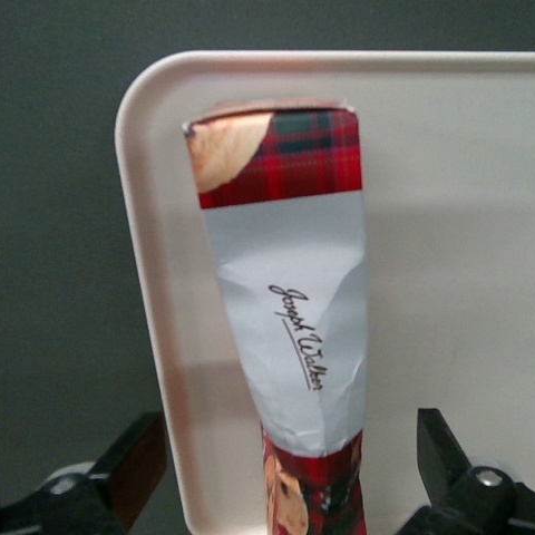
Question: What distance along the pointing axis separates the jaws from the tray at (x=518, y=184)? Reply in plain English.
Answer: Along where the gripper points, the separation between its tips and the tray at (x=518, y=184) is 37 mm.

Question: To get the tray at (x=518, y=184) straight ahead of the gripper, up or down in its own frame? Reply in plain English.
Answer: To aim directly at the tray at (x=518, y=184), the end effector must shift, in its own frame, up.

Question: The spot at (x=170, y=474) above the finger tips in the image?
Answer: No.

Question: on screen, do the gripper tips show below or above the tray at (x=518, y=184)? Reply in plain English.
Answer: In the 2D image, the gripper tips are below the tray at (x=518, y=184).

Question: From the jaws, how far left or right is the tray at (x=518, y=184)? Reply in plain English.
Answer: The lateral shift required before the jaws line up with the tray at (x=518, y=184) is 99 mm right.

